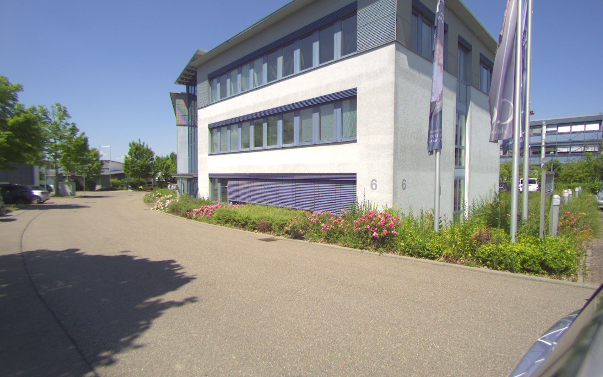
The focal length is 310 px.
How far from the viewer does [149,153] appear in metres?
61.7

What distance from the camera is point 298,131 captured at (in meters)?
14.8

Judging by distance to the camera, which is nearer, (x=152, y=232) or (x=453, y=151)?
(x=152, y=232)

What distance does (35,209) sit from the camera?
19.2m

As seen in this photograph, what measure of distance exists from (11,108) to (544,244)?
26243 mm

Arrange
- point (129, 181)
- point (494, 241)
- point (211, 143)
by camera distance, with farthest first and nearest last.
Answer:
point (129, 181) > point (211, 143) > point (494, 241)

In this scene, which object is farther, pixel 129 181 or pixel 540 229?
pixel 129 181

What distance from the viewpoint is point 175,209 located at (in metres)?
16.7

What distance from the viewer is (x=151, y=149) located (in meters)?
62.1

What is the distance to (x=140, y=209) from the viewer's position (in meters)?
20.1

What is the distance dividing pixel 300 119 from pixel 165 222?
24.2 feet

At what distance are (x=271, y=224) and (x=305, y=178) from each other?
15.3 ft

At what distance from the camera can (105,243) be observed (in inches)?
320

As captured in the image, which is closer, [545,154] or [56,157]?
[56,157]

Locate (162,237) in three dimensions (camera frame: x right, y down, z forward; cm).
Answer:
(-399, 151, 922)

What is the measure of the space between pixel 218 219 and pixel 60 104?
33.2 metres

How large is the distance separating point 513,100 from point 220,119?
52.1 feet

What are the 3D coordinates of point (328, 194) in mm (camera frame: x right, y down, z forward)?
(1354, 412, 13363)

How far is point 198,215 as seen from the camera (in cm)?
1389

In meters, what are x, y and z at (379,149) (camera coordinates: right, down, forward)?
(2.99, -1.26, 11.39)

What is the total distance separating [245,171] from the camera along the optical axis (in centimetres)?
1785

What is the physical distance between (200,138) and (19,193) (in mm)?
13197

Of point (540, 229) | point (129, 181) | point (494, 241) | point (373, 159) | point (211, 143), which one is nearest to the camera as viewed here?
point (494, 241)
